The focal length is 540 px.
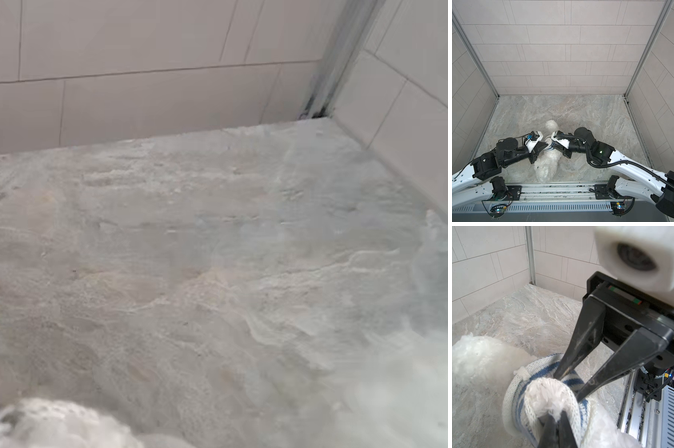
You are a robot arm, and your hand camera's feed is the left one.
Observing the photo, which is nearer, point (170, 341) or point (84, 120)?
point (170, 341)

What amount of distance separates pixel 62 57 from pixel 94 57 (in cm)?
4.2

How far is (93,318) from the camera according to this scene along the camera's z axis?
1.529 ft

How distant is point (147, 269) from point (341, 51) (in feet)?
1.509

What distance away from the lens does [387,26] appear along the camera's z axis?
0.836m

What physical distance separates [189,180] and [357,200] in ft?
0.629

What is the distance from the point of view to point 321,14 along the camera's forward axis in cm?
84.3

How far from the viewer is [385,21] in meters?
0.838

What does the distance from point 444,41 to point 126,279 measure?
0.468 meters

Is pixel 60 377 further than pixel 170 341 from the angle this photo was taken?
No

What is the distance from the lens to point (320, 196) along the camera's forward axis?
71.0 centimetres

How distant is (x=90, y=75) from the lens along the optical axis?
2.318 feet

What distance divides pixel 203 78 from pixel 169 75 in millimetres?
52

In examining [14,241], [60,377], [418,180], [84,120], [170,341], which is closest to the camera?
[60,377]

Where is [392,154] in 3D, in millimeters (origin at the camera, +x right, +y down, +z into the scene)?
(192, -72, 831)

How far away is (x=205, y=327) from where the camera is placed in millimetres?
500

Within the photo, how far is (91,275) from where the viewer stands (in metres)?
0.504

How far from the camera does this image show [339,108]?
0.897 meters

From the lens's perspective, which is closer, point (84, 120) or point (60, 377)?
point (60, 377)

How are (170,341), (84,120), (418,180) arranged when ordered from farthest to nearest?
1. (418,180)
2. (84,120)
3. (170,341)

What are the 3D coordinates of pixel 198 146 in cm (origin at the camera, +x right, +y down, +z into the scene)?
(-4.0, -8.7, 72.9)

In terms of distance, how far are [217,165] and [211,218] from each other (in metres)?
0.098

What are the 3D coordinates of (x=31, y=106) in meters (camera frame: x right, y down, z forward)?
(-0.241, -0.143, 0.680)
